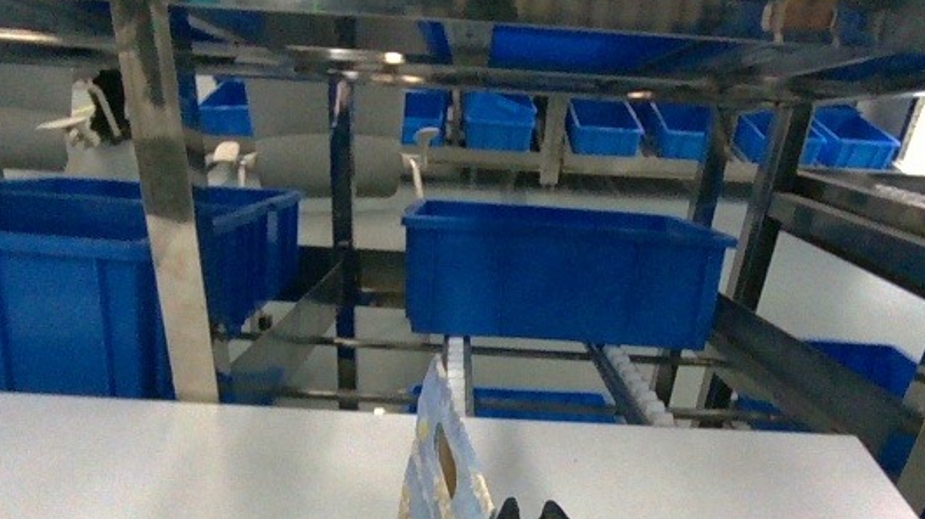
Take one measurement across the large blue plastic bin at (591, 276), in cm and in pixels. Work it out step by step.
True size ~ 44.0 cm
Opposite edges: (408, 265), (717, 284)
Size in the image = sqrt((717 - 408)**2 + (284 - 265)**2) = 310 px
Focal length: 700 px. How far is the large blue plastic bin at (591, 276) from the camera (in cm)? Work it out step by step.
Distance = focal length * true size / size in the image = 700 * 44.0 / 310 = 99.4 cm
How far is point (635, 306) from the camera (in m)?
1.011
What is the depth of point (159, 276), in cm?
54.9
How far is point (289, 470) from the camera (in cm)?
53.5
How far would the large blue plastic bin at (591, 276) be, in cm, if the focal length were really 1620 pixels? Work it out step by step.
Distance = focal length * true size / size in the image = 1620 * 44.0 / 310 = 229.9 cm
